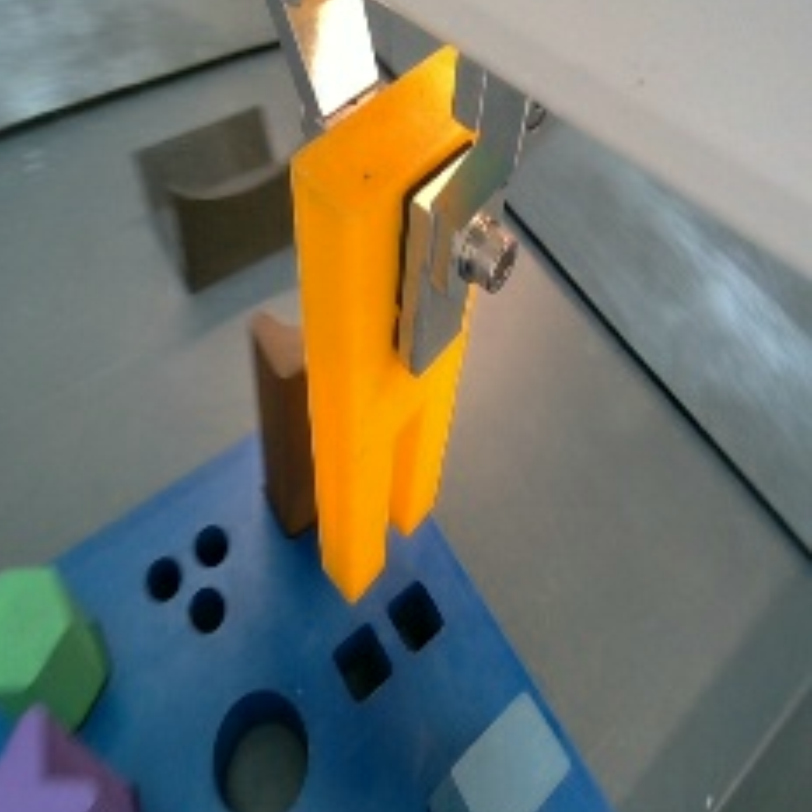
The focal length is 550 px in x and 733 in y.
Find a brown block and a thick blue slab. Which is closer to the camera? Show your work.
Brown block: pixel (278, 348), depth ≈ 22.0 cm
Thick blue slab: pixel (376, 761), depth ≈ 24.7 cm
Comparison: 22.0 < 24.7
Answer: brown block
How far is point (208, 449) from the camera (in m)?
0.374
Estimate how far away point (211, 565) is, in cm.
31.2
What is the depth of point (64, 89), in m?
0.521
